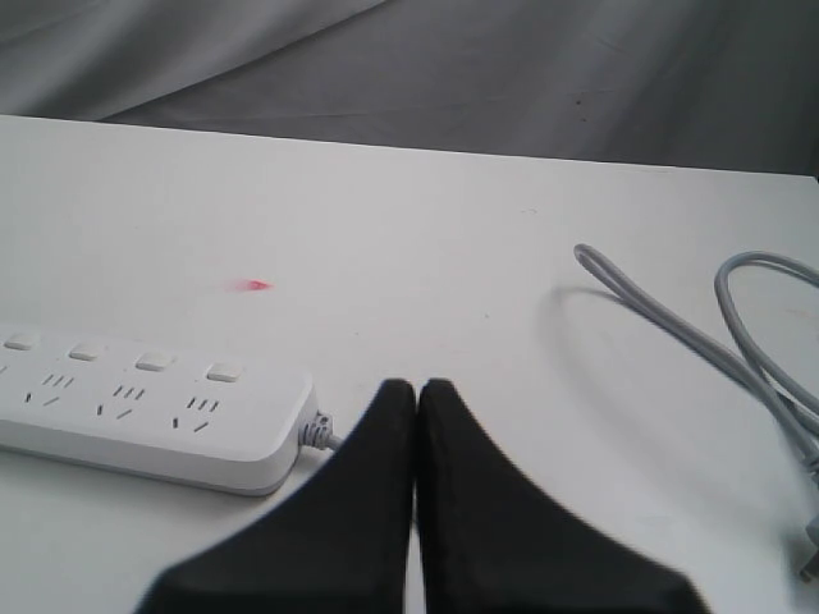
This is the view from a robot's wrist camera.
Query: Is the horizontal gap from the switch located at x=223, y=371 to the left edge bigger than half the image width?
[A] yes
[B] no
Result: B
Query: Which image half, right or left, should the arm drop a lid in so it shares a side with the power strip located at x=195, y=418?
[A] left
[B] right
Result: A
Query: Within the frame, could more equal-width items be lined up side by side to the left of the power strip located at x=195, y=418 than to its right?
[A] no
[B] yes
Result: A
